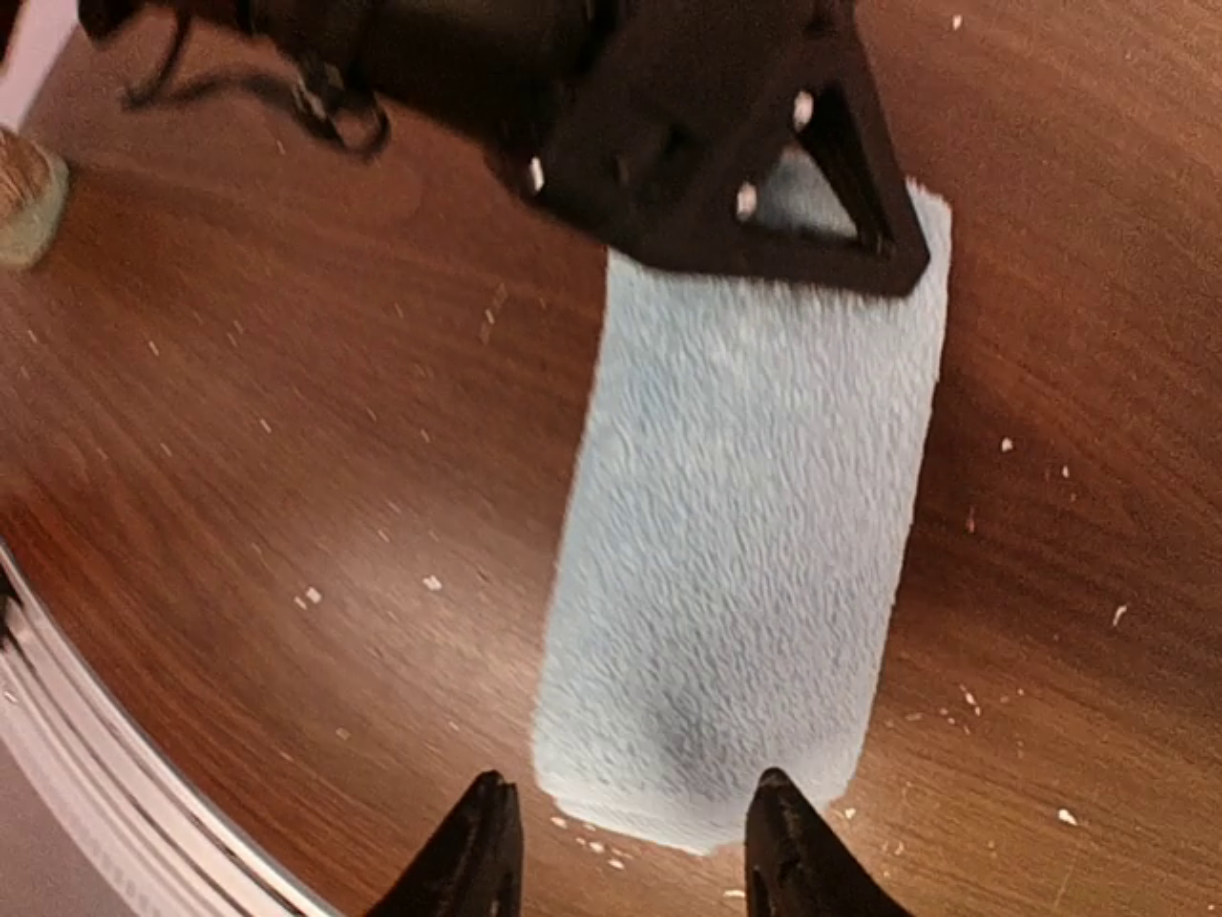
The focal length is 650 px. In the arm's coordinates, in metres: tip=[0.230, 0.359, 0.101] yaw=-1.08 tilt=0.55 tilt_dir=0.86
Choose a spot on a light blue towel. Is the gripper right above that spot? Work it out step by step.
Light blue towel: at (745, 488)
Where the gripper would land: (698, 670)
Error right in the image ~ 0.016 m
Error up in the image ~ 0.051 m
Image right, in the arm's axes = (cos(yaw), sin(yaw)) = (cos(-1.08), sin(-1.08)) = (0.471, -0.882)
Image up, in the arm's axes = (-sin(yaw), cos(yaw)) = (0.882, 0.471)
Move = error right * image right + error up * image up = 0.016 * (0.471, -0.882) + 0.051 * (0.882, 0.471) = (0.053, 0.010) m
Goal = tip + move = (0.230, 0.359) + (0.053, 0.010) = (0.283, 0.369) m
Length of the move = sqrt(0.053**2 + 0.010**2) = 0.054 m
Lined up (within 0.02 m)? 0.054 >= 0.02, so no
